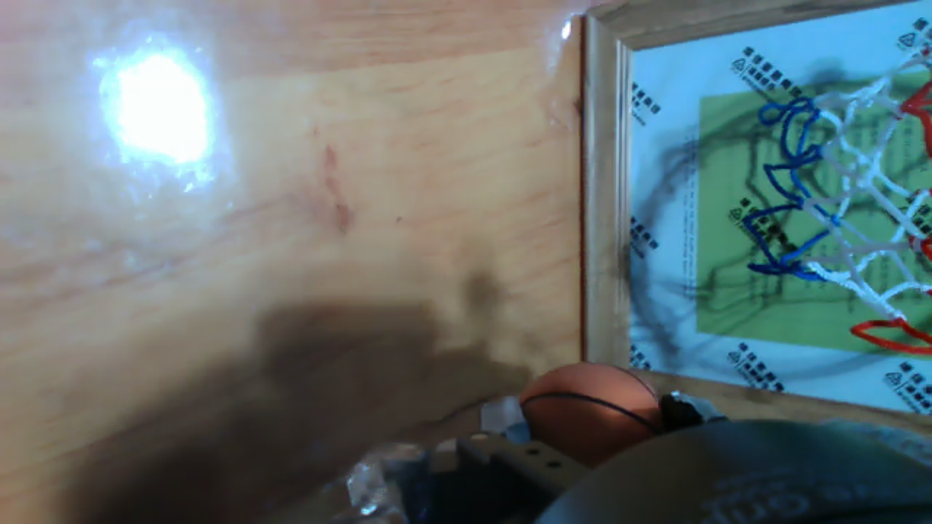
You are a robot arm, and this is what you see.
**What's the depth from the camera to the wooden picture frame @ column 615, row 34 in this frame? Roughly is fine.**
About 413mm

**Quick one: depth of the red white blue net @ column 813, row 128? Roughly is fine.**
About 343mm

